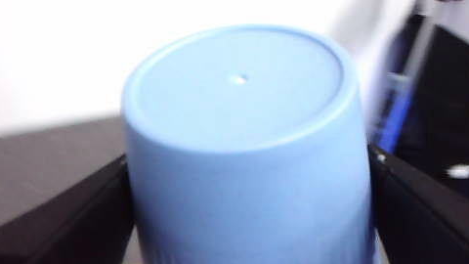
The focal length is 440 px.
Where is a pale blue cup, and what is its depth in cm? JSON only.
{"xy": [247, 155], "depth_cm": 8.6}
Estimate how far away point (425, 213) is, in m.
0.095
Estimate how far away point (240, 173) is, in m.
0.087
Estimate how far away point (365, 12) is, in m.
1.081
